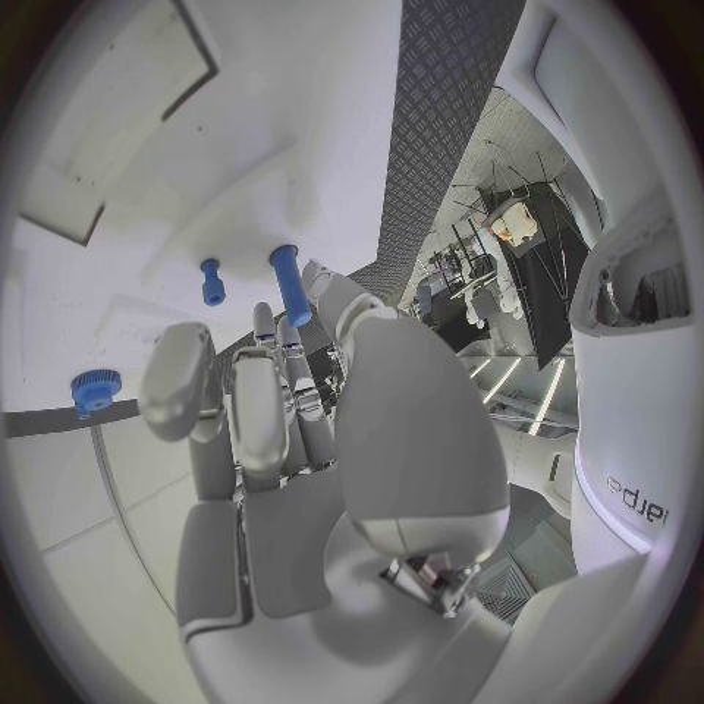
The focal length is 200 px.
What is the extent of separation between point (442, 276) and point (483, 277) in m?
0.487

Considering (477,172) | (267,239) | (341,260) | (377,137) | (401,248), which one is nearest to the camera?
(377,137)

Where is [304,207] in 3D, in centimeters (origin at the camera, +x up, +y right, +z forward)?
(6.9, -2.5, 10.5)

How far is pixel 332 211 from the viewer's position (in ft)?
0.394

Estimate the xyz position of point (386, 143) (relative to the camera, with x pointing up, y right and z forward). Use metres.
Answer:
(0.093, 0.023, 0.086)

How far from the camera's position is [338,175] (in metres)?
0.095

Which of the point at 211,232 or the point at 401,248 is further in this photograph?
the point at 401,248

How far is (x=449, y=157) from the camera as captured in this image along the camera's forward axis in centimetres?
11.2

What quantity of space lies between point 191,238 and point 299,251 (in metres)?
0.079

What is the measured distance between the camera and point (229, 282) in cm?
12.3

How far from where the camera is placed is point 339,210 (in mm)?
122

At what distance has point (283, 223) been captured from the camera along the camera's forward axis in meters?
0.107

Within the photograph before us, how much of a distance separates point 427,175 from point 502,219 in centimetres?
166.2

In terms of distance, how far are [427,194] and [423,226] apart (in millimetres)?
58

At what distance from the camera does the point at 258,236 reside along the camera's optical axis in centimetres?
10.5

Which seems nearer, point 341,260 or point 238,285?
point 238,285

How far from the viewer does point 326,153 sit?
0.079 meters
